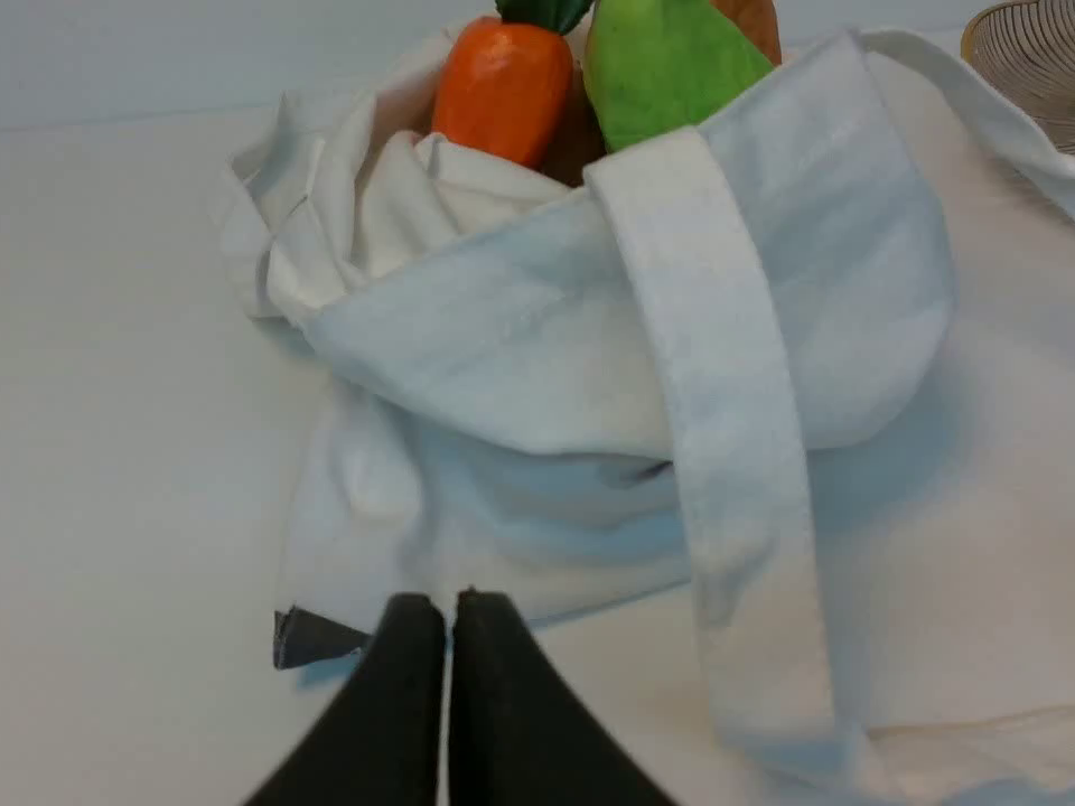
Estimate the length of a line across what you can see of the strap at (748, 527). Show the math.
True span ≈ 13.5 cm
Edge pixels: (656, 139), (800, 745)
Span in the image = √((800 − 656)² + (745 − 139)²) = 623 px
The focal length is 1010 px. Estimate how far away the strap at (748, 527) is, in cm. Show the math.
Depth = focal length × true span / span in the image = 1010 × 13.5 / 623 = 21.9 cm
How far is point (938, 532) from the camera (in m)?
0.29
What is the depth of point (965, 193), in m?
0.44
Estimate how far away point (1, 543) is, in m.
0.32
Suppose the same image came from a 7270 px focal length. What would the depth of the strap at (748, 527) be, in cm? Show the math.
Depth = focal length × true span / span in the image = 7270 × 13.5 / 623 = 157.5 cm
